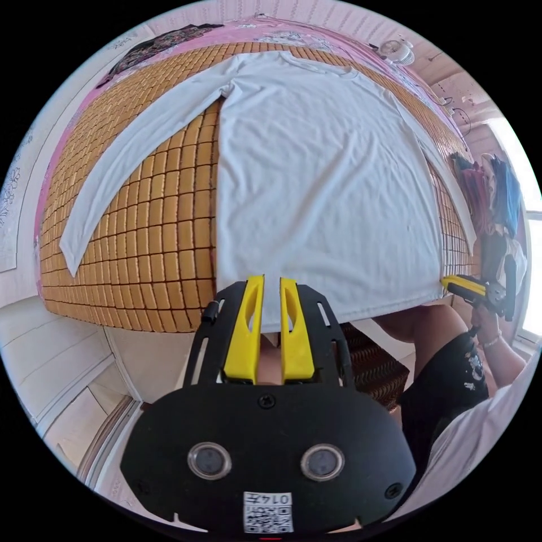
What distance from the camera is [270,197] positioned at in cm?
18.7

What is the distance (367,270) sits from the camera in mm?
214

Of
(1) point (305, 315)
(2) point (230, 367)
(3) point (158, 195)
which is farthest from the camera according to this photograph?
(3) point (158, 195)

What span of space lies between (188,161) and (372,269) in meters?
0.311

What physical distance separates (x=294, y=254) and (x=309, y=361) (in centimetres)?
15.1

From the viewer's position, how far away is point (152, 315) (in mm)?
188

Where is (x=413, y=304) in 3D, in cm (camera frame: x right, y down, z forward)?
(27.8, 5.5, 23.5)

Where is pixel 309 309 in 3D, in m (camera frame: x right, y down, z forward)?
(0.022, 0.020, 0.090)

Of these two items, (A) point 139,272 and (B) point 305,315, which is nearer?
(B) point 305,315

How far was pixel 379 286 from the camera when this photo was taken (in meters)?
0.219

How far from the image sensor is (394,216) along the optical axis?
0.692 feet

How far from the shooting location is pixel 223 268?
0.622 ft

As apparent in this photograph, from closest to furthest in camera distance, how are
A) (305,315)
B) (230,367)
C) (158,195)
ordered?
(230,367), (305,315), (158,195)

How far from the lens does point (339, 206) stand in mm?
199

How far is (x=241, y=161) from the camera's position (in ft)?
0.578

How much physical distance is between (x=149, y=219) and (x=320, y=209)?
23.6cm

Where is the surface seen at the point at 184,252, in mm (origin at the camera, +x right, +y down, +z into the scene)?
(-112, -31, 183)

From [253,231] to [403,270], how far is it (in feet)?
0.858

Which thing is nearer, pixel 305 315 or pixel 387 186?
pixel 305 315

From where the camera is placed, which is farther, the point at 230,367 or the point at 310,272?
the point at 310,272

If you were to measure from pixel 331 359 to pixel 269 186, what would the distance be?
0.198 metres

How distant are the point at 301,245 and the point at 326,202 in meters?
0.071

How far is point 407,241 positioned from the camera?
0.218 meters
